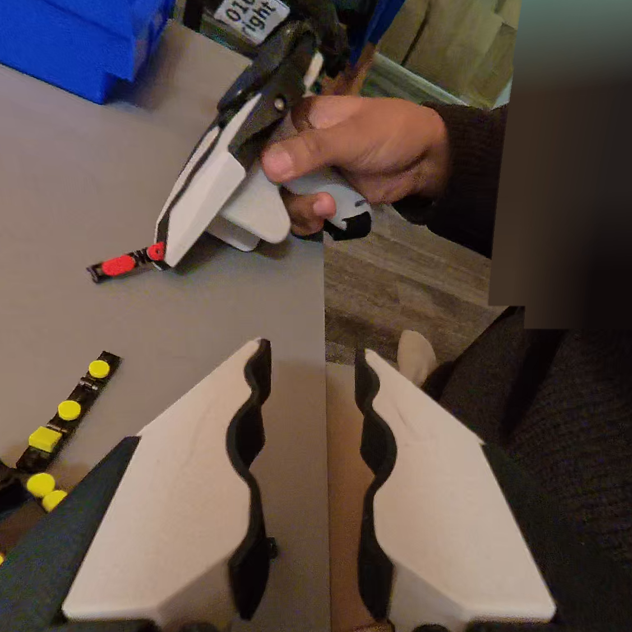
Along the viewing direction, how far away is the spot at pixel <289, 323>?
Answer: 280mm
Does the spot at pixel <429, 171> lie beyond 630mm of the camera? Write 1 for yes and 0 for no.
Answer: 0
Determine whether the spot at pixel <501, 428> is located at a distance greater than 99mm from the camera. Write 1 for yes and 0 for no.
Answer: 1
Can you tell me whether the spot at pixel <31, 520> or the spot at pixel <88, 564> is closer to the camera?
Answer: the spot at pixel <88, 564>
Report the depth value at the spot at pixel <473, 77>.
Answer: 4225mm
